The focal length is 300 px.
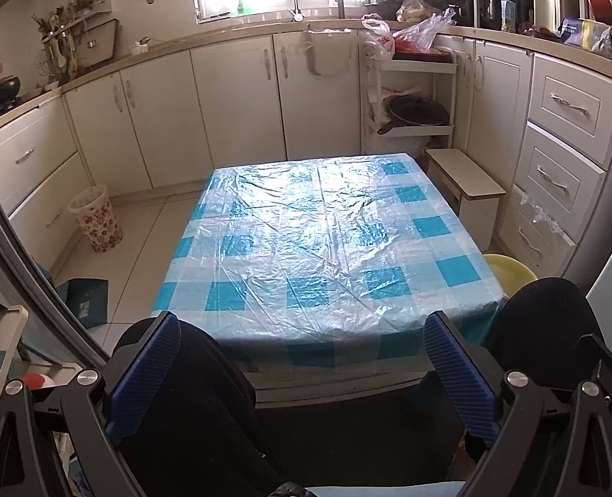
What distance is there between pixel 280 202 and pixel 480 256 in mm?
375

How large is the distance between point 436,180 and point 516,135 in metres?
0.434

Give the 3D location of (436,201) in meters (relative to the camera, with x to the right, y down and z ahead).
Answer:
(0.254, -0.089, 0.546)

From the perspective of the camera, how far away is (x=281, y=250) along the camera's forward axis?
1.561 feet

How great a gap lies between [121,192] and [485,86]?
179.8cm

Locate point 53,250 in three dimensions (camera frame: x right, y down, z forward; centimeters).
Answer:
(-115.8, 3.2, 103.6)

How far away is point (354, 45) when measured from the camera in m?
0.996

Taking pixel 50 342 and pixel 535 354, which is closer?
pixel 535 354

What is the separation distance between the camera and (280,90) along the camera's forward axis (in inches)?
47.11

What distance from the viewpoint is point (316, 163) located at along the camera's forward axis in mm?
701

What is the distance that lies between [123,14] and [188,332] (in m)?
2.023

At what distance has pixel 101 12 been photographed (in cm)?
105.9

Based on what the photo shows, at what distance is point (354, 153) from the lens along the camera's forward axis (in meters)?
1.435

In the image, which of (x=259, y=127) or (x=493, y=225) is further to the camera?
(x=259, y=127)

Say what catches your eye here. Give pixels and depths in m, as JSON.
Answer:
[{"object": "table", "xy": [331, 233], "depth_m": 0.498}]

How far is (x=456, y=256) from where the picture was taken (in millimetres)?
423

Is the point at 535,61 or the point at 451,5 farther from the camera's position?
the point at 451,5

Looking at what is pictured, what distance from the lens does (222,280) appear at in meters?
0.432
